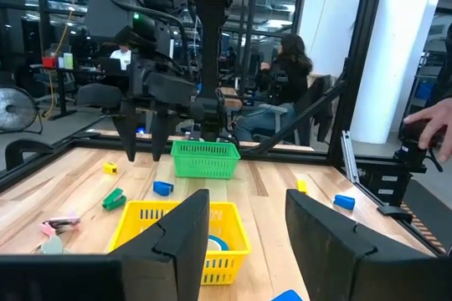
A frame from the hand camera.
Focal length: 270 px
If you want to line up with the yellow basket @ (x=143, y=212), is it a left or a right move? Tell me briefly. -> Confirmed: left.
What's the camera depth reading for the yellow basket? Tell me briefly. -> Somewhere near 37.8 cm.
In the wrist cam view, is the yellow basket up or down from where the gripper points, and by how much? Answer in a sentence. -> Jog 15.2 cm down.
